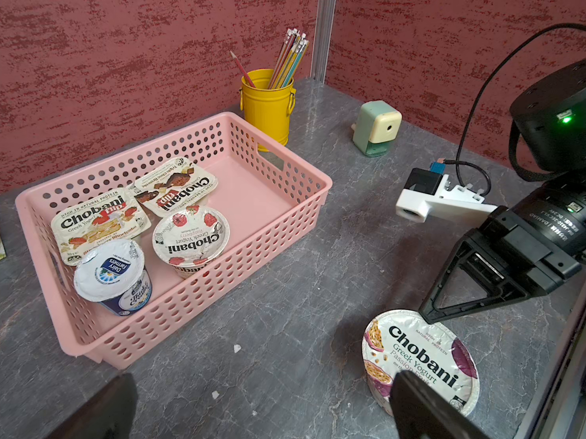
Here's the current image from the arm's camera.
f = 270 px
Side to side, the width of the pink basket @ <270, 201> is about 34.4 cm.
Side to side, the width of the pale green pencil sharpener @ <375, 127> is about 7.8 cm.
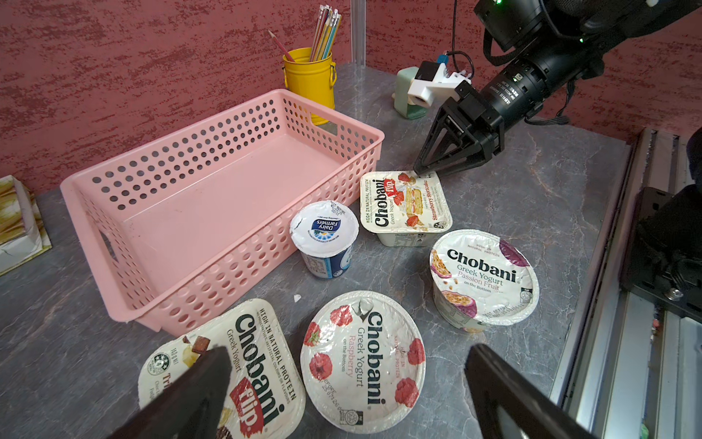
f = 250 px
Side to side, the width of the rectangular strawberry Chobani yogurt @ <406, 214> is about 10.9 cm.
